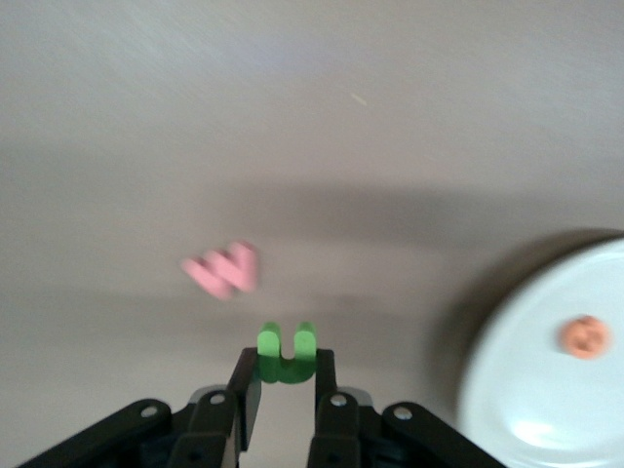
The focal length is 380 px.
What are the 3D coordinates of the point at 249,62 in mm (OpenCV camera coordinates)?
(-32, -86, 187)

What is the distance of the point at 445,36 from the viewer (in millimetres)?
188

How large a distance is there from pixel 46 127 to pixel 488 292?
260 mm

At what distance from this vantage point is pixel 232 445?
10.5 cm

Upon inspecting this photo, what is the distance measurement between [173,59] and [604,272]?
26.6 centimetres

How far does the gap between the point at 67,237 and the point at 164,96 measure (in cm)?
9.5

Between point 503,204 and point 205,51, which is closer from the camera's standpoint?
point 205,51

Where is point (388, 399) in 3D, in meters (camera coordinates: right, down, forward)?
(0.048, 0.107, 0.244)

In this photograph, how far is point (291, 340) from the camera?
0.751 feet

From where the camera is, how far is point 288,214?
0.208m

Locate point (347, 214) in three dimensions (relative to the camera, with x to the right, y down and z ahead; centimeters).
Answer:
(1.8, -1.2, 21.0)

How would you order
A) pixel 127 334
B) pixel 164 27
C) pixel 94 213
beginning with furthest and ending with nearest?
pixel 127 334, pixel 94 213, pixel 164 27

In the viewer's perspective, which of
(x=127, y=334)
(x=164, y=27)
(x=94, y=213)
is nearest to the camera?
(x=164, y=27)

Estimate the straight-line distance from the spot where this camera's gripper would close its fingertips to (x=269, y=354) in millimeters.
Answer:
23

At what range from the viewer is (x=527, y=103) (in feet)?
0.653

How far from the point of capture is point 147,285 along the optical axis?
0.215 metres

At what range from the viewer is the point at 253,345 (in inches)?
9.01

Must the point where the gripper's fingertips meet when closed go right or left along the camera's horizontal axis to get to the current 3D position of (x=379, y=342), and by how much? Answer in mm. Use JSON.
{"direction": "right", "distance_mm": 51}

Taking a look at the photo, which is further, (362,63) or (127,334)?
(127,334)

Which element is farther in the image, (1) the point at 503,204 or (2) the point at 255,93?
(1) the point at 503,204

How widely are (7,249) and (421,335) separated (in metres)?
0.243

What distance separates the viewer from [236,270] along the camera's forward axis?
0.207 m

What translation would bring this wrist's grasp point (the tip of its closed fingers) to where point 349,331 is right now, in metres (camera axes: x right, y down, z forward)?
(0.032, -0.001, 0.066)

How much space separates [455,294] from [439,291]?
0.011 metres

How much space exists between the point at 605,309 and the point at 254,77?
0.809ft

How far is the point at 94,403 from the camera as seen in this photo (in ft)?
0.769

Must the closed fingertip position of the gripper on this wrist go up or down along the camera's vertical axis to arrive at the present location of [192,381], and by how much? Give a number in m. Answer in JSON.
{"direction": "down", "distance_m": 0.031}
